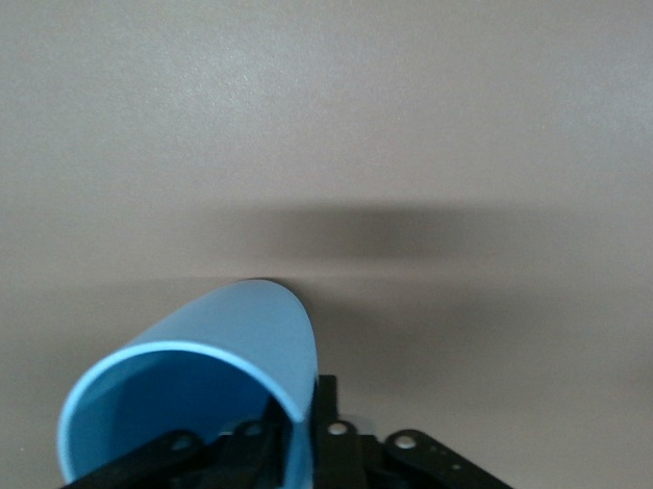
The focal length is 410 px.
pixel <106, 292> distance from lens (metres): 0.222
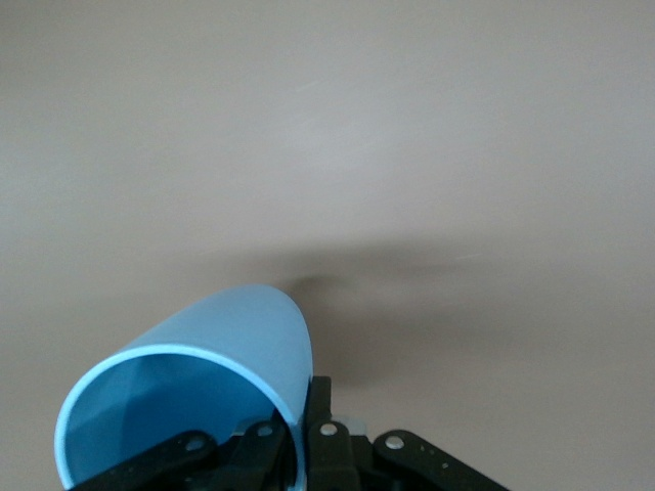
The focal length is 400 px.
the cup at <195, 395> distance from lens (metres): 0.182
